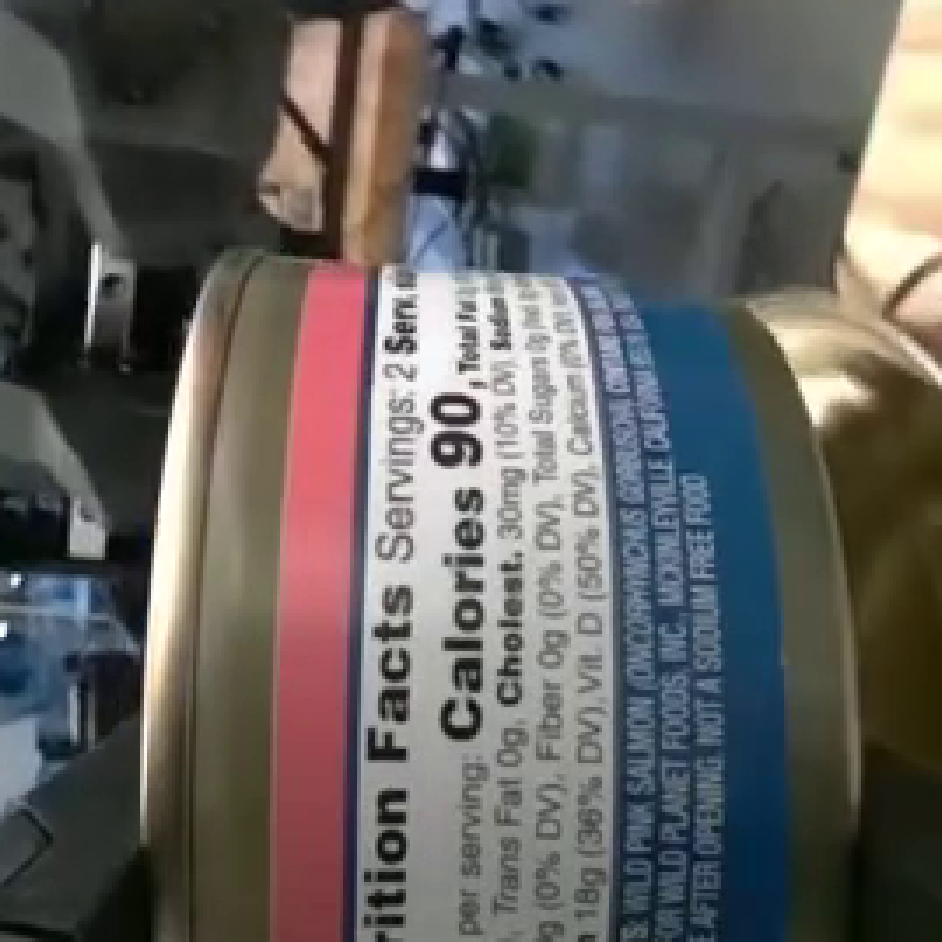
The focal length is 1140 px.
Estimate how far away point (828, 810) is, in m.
0.070
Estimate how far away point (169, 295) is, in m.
0.276
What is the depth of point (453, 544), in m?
0.072
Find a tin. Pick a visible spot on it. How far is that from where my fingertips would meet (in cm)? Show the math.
Where the fingertips would meet: at (452, 721), depth ≈ 11.0 cm
Tin: at (502, 733), depth ≈ 7.0 cm
Forward = object depth − fingertip depth = 7.0 − 11.0 = -4.0 cm
Right of the fingertips ≈ -0.1 cm
Down from the fingertips ≈ -0.6 cm
Distance = √(forward² + right² + down²) = √((-4.0)² + (-0.1)² + (-0.6)²) = 4.0 cm
